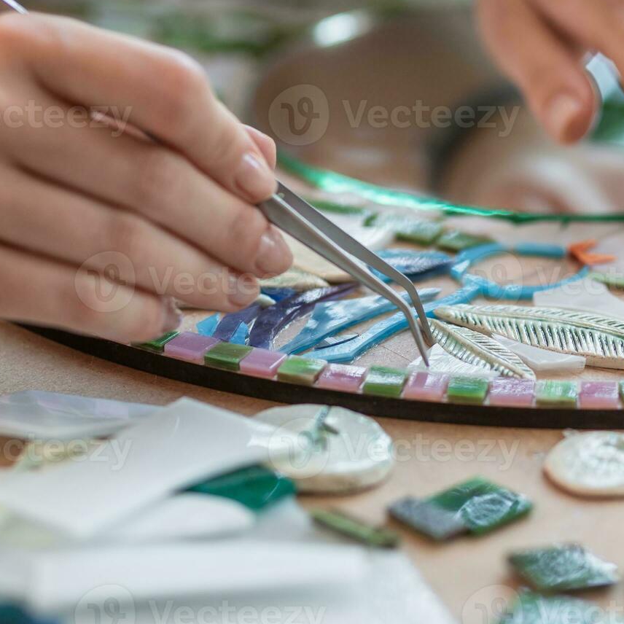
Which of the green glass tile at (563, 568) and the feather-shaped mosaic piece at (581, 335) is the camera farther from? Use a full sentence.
In terms of distance to the camera, between the green glass tile at (563, 568) and the feather-shaped mosaic piece at (581, 335) the larger belongs to the feather-shaped mosaic piece.
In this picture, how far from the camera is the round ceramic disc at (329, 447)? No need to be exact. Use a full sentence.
From the viewpoint of this photo, the round ceramic disc at (329, 447) is 34 centimeters away.
